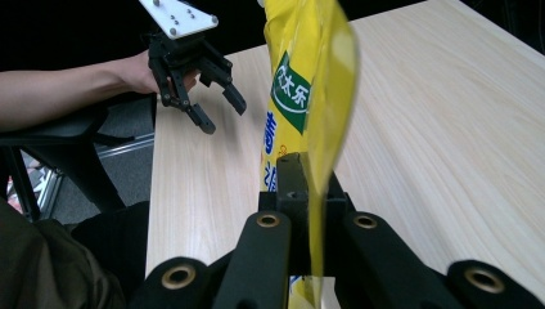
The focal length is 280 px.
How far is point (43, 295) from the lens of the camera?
0.320 m

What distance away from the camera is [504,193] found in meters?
0.298

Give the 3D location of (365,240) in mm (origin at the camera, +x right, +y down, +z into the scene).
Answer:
(21, 20, 64)

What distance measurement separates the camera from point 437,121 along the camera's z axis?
368mm

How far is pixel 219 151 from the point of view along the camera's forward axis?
16.01 inches

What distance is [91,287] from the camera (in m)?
0.365

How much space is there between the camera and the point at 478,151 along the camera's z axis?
333 mm

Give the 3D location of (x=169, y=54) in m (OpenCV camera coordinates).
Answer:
(-0.128, -0.124, 0.346)

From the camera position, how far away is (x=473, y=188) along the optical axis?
30.7cm

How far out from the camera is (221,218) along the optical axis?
1.116ft

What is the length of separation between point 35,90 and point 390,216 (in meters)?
0.523

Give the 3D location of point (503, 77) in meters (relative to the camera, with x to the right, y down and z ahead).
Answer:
(0.328, -0.108, 0.394)

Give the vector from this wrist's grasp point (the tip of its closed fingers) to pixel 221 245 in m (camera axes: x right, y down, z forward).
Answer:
(-0.066, 0.097, 0.207)

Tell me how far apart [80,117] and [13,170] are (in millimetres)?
997

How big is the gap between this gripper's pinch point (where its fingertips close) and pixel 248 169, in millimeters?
268

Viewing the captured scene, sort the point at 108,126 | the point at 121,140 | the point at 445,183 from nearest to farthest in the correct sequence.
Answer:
the point at 445,183 → the point at 121,140 → the point at 108,126

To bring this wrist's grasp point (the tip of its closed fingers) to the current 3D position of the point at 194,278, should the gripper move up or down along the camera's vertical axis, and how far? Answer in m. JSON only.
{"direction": "down", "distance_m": 0.018}

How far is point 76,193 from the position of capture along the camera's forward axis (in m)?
1.269

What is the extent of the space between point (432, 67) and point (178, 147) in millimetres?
411

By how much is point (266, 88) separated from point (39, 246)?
1.274 feet

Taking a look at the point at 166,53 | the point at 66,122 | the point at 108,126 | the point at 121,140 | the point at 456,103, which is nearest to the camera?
the point at 166,53

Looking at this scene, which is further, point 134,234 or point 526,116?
point 134,234

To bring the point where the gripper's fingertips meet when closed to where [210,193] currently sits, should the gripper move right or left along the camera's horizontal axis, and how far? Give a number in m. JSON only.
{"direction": "left", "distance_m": 0.089}

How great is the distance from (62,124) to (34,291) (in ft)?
0.801

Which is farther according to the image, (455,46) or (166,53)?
(455,46)

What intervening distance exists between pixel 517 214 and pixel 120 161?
55.09 inches

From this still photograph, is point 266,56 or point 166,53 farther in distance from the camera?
point 266,56
